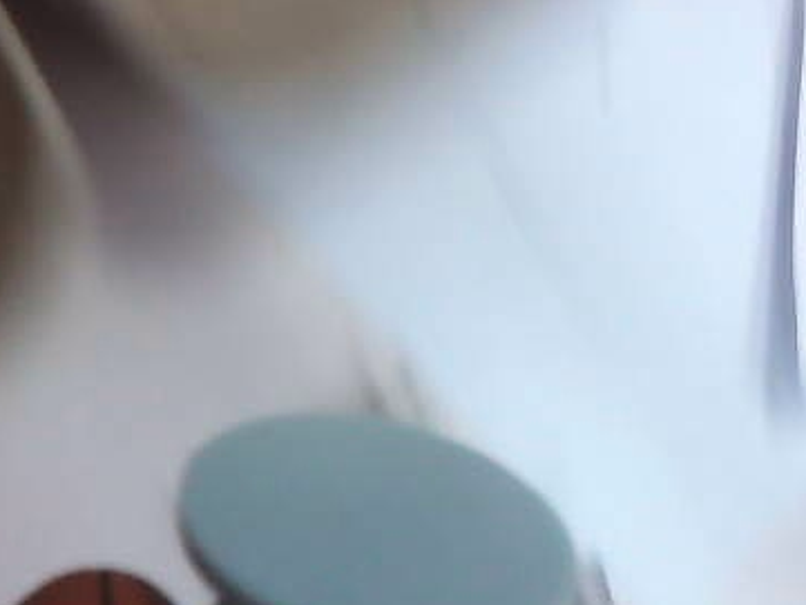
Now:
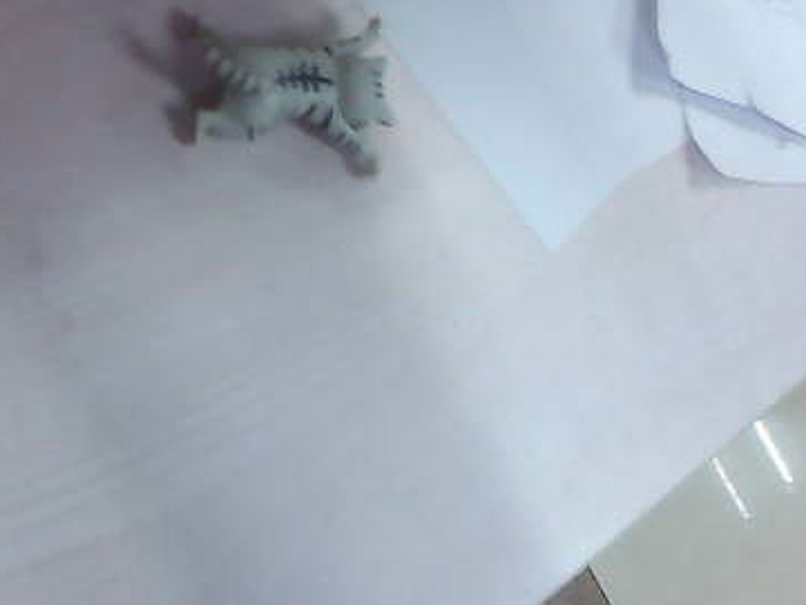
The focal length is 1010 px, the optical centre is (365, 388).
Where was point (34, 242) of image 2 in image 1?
out of view
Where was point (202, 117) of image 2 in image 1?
hidden
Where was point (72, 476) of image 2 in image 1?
out of view
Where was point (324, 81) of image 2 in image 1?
hidden
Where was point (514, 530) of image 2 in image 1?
out of view
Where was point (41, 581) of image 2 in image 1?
out of view
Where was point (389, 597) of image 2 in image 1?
out of view
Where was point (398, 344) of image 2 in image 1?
out of view
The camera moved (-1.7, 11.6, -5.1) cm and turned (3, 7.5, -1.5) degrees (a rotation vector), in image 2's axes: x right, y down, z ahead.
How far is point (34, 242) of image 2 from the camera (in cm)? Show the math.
Same point in image 1: out of view, so can't triangulate
Depth ≈ 24.4 cm
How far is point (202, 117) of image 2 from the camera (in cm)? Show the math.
Same point in image 1: hidden, so can't triangulate
Depth ≈ 26.0 cm
